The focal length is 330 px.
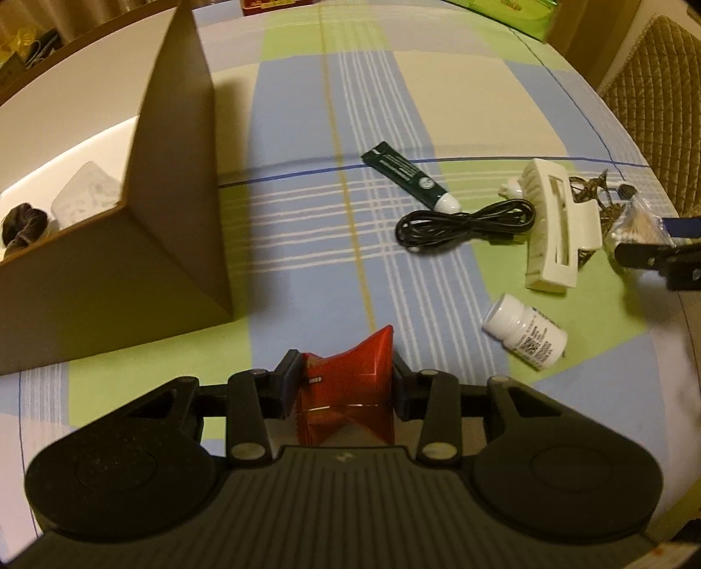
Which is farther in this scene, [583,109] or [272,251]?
[583,109]

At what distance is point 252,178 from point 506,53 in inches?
14.58

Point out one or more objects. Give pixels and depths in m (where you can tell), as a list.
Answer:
- tablecloth [460, 101]: 0.264 m
- box [175, 245]: 0.112 m
- red packet [351, 394]: 0.121 m
- black cable [465, 221]
- cream clip [554, 228]: 0.171 m
- green tube [408, 180]: 0.214 m

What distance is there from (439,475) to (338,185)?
19.9cm

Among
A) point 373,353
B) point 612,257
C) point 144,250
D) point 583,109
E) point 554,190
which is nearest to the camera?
point 144,250

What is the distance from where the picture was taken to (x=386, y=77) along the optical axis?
0.276 meters

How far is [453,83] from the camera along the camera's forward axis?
27.6 cm

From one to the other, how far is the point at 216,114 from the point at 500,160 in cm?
25.3

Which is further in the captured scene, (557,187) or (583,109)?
(583,109)

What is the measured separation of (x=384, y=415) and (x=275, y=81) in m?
0.303

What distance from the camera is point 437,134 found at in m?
0.244

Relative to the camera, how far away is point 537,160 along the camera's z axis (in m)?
0.180

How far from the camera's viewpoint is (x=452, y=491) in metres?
0.049

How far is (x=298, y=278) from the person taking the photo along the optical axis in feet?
0.636

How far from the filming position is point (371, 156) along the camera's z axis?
229 mm

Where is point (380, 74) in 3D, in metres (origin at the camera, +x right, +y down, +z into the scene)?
(0.037, -0.203, 0.278)

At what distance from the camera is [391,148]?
0.231 metres

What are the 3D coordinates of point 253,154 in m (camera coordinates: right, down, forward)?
(-0.070, -0.096, 0.234)
